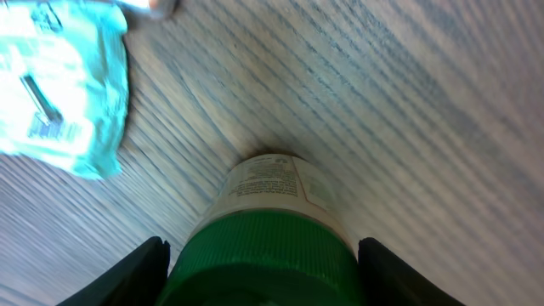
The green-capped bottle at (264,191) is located 0.8 inches from the end effector's fingertips.
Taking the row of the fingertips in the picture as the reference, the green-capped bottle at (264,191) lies above it.
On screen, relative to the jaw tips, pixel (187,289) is lower.
